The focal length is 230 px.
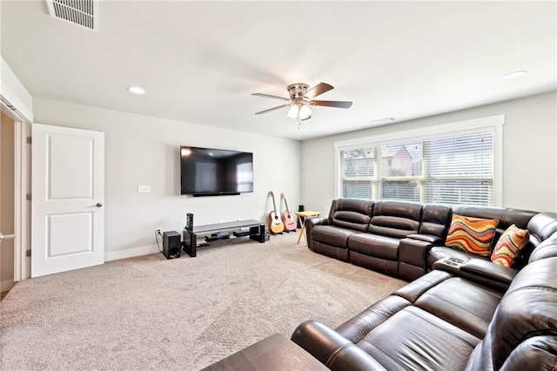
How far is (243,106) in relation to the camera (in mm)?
3475

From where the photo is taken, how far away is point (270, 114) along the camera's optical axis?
3865mm

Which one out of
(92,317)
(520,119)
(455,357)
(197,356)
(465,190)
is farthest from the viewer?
(465,190)

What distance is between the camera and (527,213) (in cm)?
258

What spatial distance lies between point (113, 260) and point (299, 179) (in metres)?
4.38

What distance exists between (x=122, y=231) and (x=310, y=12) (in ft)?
13.0

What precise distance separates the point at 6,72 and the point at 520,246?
5.13 metres

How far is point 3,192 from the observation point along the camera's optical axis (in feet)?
9.78

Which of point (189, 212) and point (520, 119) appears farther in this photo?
point (189, 212)

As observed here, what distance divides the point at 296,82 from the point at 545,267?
2.37m

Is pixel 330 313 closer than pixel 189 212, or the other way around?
pixel 330 313

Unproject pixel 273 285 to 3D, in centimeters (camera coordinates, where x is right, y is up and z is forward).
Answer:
(-6, -121, 283)

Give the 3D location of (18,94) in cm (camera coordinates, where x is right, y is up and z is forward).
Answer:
(-286, 100, 257)

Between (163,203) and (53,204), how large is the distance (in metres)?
1.41

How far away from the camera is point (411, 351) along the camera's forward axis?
1.16m

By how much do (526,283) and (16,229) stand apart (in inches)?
186

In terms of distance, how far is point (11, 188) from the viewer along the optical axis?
3.01 meters

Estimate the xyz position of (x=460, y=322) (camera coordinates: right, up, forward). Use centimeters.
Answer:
(108, -81, 138)

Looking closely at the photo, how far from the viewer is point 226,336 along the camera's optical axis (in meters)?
1.91

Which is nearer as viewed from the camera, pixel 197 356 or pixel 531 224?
pixel 197 356

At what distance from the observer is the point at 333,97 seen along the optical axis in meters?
3.08

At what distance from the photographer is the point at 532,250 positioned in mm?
2111

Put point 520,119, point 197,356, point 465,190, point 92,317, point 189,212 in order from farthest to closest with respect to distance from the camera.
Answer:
point 189,212 > point 465,190 > point 520,119 > point 92,317 > point 197,356
